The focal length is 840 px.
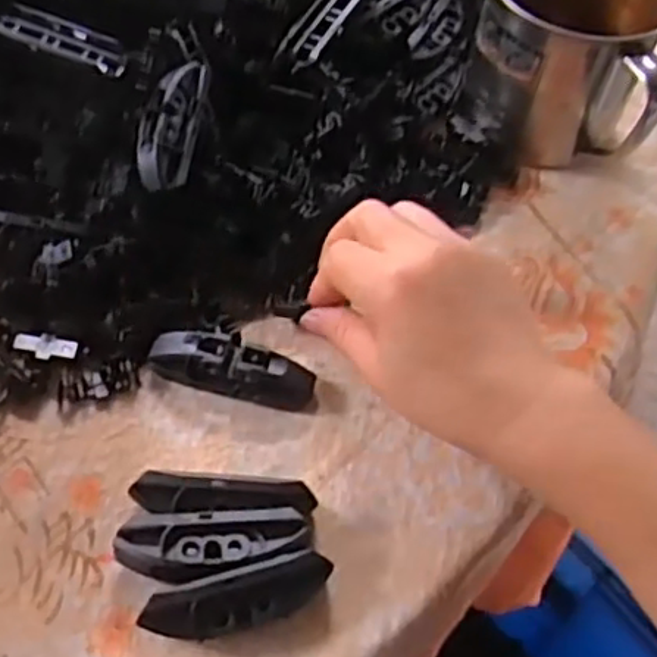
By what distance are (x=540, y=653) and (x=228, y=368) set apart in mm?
776

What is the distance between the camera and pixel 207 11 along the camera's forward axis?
403 millimetres

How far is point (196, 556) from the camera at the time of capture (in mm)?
306

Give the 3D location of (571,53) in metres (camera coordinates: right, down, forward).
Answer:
(0.119, -0.136, 0.414)

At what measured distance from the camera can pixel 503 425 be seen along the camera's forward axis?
0.32 m

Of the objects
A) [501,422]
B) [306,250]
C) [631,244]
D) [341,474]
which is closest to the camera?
[501,422]

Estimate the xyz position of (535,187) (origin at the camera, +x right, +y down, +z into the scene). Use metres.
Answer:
(0.110, -0.075, 0.447)

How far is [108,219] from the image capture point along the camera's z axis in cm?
37.1

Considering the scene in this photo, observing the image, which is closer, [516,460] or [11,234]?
[516,460]

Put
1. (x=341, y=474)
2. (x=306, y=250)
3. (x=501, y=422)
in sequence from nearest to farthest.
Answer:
(x=501, y=422) < (x=341, y=474) < (x=306, y=250)

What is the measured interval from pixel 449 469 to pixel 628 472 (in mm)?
79

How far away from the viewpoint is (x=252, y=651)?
0.31 metres

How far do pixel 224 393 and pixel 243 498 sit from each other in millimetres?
58

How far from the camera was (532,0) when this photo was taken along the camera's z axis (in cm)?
44.2

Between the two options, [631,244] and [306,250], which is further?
[631,244]

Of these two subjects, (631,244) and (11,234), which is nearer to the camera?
(11,234)

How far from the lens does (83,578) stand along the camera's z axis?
31.8cm

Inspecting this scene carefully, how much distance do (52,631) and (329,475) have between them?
122 mm

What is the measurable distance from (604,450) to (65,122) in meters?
0.27

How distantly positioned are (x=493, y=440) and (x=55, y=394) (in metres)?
0.18

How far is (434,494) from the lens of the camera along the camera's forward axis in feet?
1.16

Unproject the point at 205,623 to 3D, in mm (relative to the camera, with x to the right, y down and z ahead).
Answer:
(-44, 104, 297)

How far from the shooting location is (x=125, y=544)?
308 millimetres
